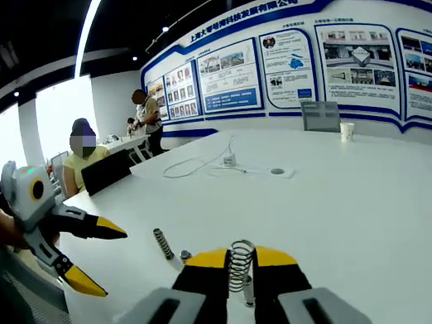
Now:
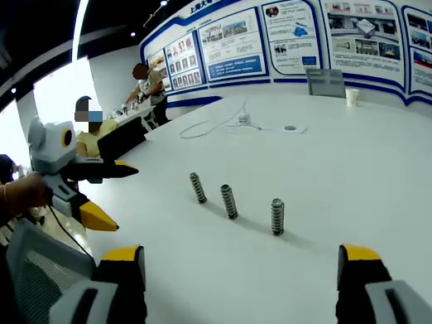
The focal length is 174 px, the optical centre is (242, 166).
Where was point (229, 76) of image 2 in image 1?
[225, 109]
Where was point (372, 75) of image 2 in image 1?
[368, 105]
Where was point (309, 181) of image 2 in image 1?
[290, 241]
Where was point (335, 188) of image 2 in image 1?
[319, 249]
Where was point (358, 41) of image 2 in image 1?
[353, 71]
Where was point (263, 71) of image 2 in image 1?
[259, 104]
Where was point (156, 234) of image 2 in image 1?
[122, 284]
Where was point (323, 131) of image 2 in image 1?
[313, 174]
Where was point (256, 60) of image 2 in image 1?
[252, 92]
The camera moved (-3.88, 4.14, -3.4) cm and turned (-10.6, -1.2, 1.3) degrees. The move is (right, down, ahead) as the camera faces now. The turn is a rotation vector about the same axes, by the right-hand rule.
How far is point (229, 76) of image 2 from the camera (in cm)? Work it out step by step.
In image 1: (225, 109)
Lens distortion: too large to triangulate
Depth by eye ~ 252.5 cm
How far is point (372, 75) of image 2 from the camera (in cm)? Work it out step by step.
In image 1: (368, 105)
Lens distortion: too large to triangulate
Depth by eye ~ 136.6 cm
